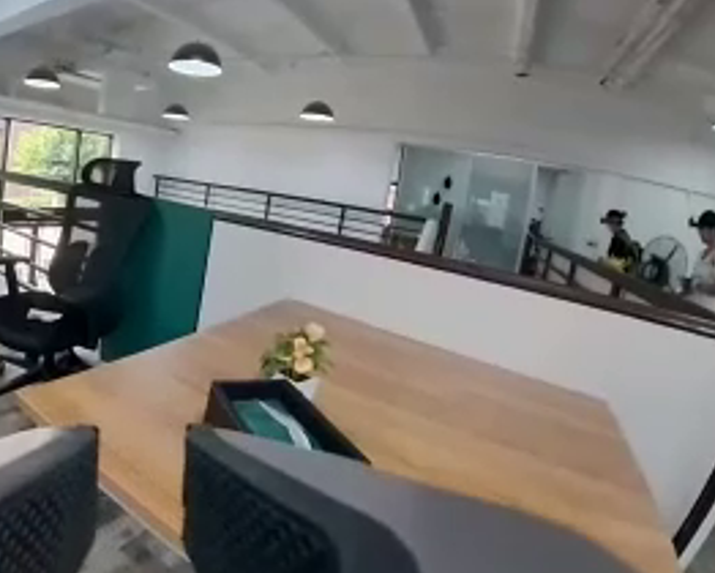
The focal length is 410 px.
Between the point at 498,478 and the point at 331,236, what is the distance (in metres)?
0.905

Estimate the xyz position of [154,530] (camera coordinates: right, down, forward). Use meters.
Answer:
(-0.207, 0.299, 0.418)

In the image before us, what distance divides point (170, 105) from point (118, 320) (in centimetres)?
580.2

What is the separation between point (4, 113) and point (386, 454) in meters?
5.788

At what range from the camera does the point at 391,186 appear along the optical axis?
20.566ft

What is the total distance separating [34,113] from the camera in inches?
157.48

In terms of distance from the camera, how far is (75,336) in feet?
4.450

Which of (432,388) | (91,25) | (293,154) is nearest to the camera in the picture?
(432,388)

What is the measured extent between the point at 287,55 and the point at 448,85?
7.698 ft

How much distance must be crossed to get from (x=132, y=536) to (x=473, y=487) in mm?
1066

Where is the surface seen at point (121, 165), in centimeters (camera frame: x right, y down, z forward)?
(-101.9, -54.6, 157.5)

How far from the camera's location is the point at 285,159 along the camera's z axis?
21.213 feet

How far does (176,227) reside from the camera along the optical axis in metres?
1.572

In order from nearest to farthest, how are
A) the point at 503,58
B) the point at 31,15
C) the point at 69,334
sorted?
the point at 69,334 → the point at 31,15 → the point at 503,58

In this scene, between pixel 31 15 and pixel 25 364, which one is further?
pixel 31 15

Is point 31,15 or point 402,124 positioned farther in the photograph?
point 402,124

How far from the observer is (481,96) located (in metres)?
5.818

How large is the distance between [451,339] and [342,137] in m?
5.515

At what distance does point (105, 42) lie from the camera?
447.0 centimetres

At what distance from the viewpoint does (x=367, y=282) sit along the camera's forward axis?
137.3cm

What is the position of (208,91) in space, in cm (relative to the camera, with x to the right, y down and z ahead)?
(-226.2, -327.9, 611.5)

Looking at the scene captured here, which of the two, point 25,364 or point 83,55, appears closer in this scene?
point 25,364

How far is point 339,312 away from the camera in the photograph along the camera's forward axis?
141.2 cm
